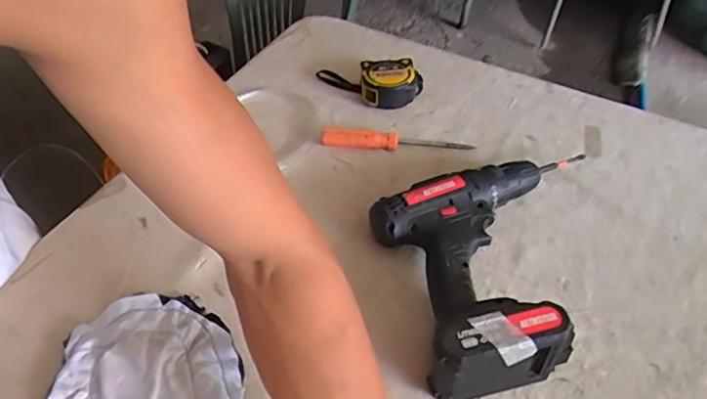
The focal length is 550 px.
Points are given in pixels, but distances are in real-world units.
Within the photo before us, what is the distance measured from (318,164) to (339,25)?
10.88 inches

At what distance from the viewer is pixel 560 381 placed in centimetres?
45.2

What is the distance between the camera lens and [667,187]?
0.593m

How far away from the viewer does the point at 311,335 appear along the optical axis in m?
0.313

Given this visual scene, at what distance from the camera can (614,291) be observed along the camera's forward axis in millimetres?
502

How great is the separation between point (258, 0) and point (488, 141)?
27.86 inches

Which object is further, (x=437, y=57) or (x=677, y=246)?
(x=437, y=57)

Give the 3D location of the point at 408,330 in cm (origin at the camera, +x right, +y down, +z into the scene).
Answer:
(4.8, 11.4, 47.9)

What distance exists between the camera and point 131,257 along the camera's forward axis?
52.6 centimetres

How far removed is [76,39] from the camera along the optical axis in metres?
0.194

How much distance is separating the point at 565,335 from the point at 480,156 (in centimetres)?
25.8

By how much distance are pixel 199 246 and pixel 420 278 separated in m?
0.215

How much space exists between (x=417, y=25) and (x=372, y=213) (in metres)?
1.914

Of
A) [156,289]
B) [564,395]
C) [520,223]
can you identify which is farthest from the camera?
[520,223]

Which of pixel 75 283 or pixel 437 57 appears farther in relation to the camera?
pixel 437 57

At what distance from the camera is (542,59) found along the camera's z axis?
2.007 m

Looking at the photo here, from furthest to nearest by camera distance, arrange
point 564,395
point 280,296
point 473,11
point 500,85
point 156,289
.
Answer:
point 473,11
point 500,85
point 156,289
point 564,395
point 280,296

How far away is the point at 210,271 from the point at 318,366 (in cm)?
24.2

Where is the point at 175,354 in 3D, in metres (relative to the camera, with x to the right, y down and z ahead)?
(-0.146, 0.127, 0.447)

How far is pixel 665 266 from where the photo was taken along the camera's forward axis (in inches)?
20.68

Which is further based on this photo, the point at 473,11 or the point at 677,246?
the point at 473,11

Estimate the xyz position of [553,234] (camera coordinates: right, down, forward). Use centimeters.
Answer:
(20.4, 3.5, 55.8)

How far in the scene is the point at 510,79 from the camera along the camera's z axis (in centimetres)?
70.9
